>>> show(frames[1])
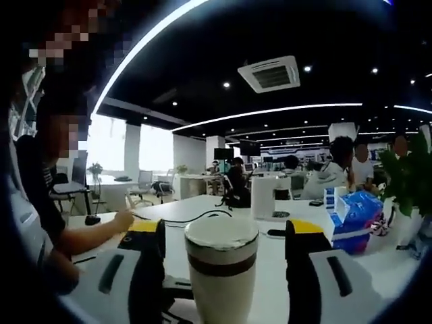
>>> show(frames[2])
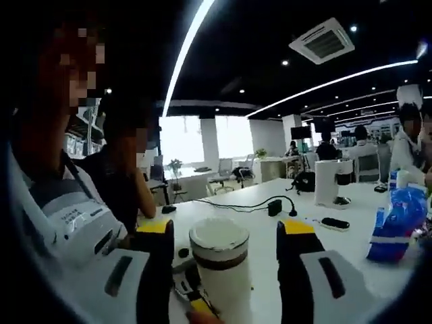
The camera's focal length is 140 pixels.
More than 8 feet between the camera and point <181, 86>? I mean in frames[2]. yes
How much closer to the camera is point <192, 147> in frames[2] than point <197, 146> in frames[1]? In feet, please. 3.4 feet
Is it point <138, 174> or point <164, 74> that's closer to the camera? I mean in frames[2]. point <138, 174>
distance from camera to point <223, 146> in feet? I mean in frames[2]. 18.1 feet
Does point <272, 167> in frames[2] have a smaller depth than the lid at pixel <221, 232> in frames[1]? no
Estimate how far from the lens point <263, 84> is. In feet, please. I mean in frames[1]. 8.3 feet
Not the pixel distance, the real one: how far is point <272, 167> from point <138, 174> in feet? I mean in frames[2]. 13.0 feet
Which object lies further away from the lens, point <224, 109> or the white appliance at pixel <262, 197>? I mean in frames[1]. point <224, 109>
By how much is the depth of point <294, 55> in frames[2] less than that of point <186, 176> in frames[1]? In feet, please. 5.7 feet
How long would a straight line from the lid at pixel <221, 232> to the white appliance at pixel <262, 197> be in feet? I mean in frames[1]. 2.0 feet
